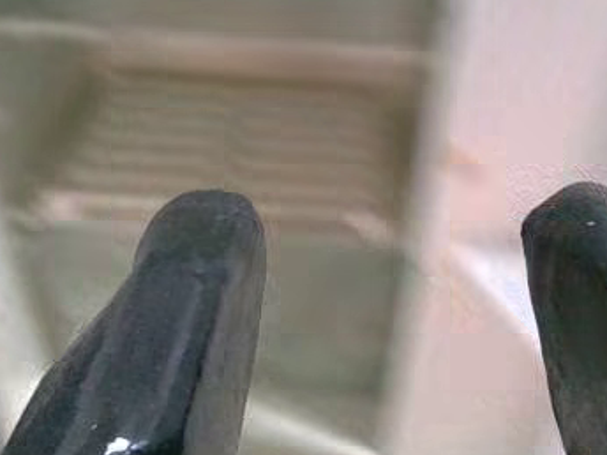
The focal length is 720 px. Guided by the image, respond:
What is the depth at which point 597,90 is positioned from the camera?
30.8cm

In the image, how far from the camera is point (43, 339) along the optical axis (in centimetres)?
69.5

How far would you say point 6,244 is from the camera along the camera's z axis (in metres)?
0.60

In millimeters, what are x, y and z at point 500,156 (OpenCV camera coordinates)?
(95, -34, 339)

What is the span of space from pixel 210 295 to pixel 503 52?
0.884 feet

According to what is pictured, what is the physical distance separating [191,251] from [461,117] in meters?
0.28

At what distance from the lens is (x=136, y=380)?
63 millimetres

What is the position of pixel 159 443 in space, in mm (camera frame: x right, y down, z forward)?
(-11, 17, 59)

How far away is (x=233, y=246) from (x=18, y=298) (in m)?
0.61

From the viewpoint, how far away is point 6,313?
2.041ft

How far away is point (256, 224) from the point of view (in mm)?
93

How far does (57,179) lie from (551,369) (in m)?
0.60

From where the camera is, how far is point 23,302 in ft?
2.13

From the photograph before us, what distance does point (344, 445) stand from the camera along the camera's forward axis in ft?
2.33

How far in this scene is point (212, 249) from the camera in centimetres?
7.9

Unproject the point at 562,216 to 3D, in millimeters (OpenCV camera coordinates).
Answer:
(34, -1, 92)
